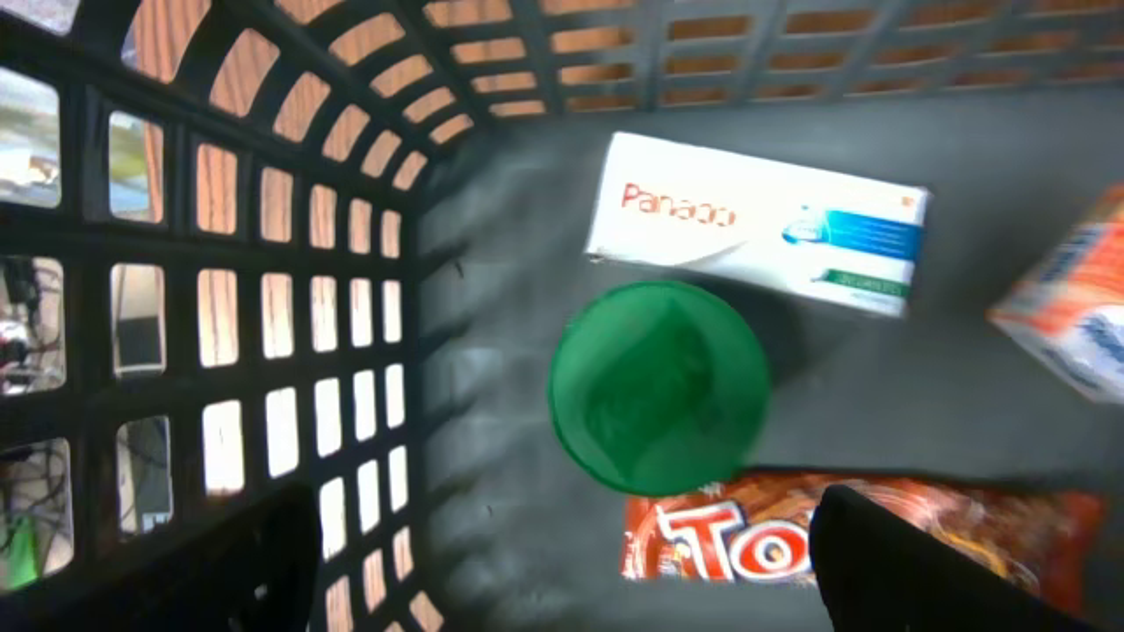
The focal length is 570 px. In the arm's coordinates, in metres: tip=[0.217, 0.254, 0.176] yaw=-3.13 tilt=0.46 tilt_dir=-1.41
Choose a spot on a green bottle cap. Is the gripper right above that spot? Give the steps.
Green bottle cap: at (659, 387)
Where the gripper would land: (581, 434)
Gap right in the image ≈ 0.022 m
Gap up in the image ≈ 0.014 m
Image right, in the arm's axes = (cos(yaw), sin(yaw)) = (cos(-3.13), sin(-3.13)) = (-1.000, -0.012)
Image up, in the arm's axes = (-sin(yaw), cos(yaw)) = (0.012, -1.000)
Move = gap right × image right + gap up × image up = 0.022 × (-1.000, -0.012) + 0.014 × (0.012, -1.000) = (-0.022, -0.014) m
New position = tip + move = (0.217, 0.254) + (-0.022, -0.014) = (0.195, 0.240) m
Length of the move = √((-0.022)² + (-0.014)²) = 0.026 m
Lined up (within 0.02 m)? 0.026 ≥ 0.02, so no
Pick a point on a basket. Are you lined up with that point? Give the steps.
Basket: at (264, 264)
Where the gripper would land: (581, 434)
Gap right in the image ≈ -0.090 m
Gap up in the image ≈ 0.047 m
Image right, in the arm's axes = (cos(yaw), sin(yaw)) = (cos(-3.13), sin(-3.13)) = (-1.000, -0.012)
Image up, in the arm's axes = (-sin(yaw), cos(yaw)) = (0.012, -1.000)
Move = gap right × image right + gap up × image up = -0.090 × (-1.000, -0.012) + 0.047 × (0.012, -1.000) = (0.091, -0.046) m
New position = tip + move = (0.217, 0.254) + (0.091, -0.046) = (0.308, 0.208) m
Length of the move = √(0.091² + (-0.046)²) = 0.102 m
Lined up (within 0.02 m)? 0.102 ≥ 0.02, so no
